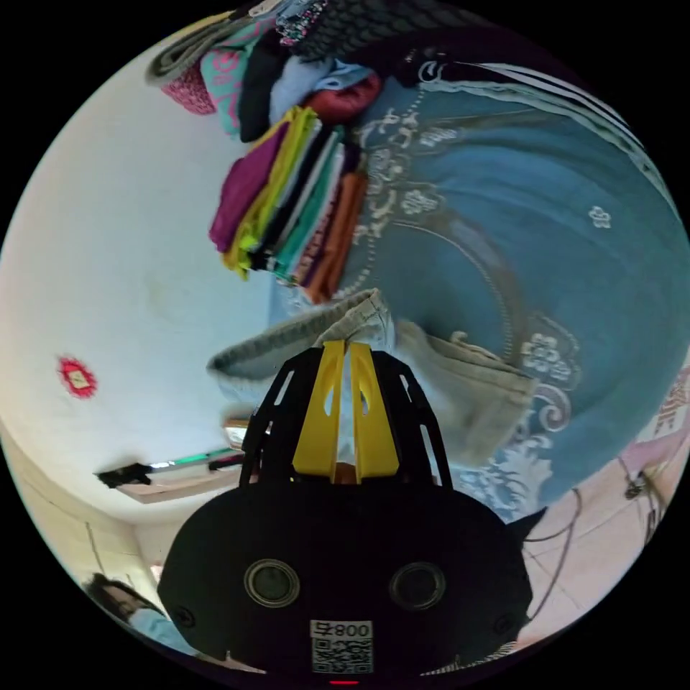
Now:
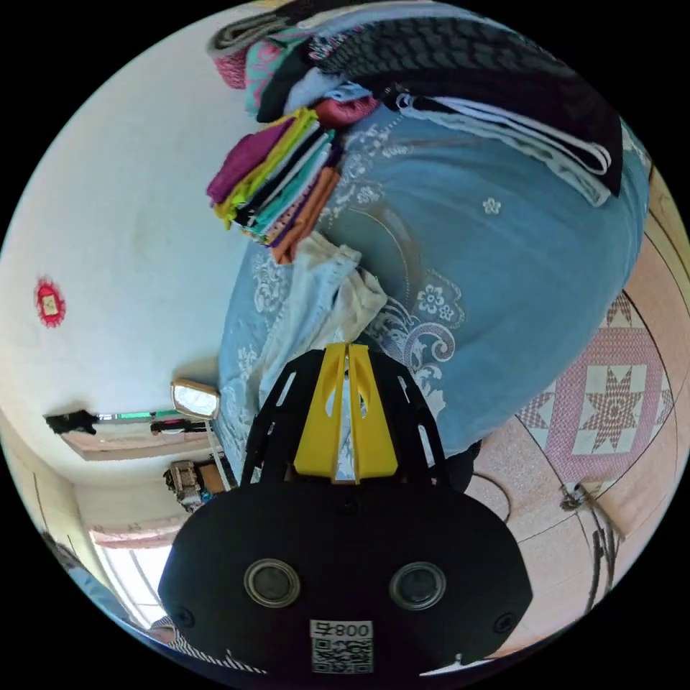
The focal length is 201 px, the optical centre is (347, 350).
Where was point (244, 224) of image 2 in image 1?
[263, 268]
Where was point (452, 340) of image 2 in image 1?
[567, 405]
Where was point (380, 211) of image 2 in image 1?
[445, 224]
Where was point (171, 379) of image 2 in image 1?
[221, 421]
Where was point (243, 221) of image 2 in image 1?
[261, 266]
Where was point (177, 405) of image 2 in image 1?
[231, 443]
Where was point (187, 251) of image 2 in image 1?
[209, 298]
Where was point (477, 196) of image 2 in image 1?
[579, 201]
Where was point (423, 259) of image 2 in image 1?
[526, 297]
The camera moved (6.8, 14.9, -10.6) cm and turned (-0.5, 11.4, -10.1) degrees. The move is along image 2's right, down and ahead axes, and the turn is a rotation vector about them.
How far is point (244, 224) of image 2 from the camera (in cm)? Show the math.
Same point in image 1: (263, 268)
Lens distortion: too large to triangulate
Depth by eye ~ 53.5 cm
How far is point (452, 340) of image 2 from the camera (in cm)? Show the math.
Same point in image 1: (567, 405)
Lens distortion: too large to triangulate
Depth by eye ~ 34.2 cm
